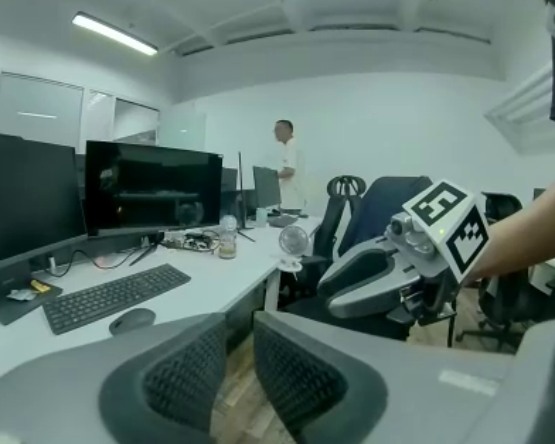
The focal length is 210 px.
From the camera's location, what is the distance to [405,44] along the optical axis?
7.688ft

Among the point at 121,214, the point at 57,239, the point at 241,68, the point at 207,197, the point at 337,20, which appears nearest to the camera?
the point at 57,239

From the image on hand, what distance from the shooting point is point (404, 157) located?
8.487ft

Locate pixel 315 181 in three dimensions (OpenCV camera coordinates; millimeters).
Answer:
(526, -555, 2941)

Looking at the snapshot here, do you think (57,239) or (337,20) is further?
(337,20)

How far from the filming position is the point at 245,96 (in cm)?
306.6

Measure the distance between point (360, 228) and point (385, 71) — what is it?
2.695 metres

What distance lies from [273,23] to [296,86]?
1233mm

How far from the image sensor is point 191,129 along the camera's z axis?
3.359 m

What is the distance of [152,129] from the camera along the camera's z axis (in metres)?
3.198

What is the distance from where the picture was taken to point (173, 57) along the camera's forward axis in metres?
3.186

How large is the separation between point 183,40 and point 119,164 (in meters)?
3.093

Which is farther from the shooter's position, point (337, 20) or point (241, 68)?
point (241, 68)

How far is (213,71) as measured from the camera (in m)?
3.167

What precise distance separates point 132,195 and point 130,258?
0.260m

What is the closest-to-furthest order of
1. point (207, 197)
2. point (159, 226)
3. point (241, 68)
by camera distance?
point (159, 226) → point (207, 197) → point (241, 68)

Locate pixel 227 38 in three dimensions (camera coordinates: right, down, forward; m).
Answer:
(-0.793, -3.296, 2.991)

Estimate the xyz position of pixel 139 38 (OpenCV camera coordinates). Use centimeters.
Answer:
(-165.2, -231.8, 177.9)

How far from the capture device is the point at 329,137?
9.244 ft

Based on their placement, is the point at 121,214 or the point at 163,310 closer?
the point at 163,310

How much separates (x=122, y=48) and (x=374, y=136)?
13.303 ft

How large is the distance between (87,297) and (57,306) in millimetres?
79

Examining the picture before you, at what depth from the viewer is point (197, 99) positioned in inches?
129.82
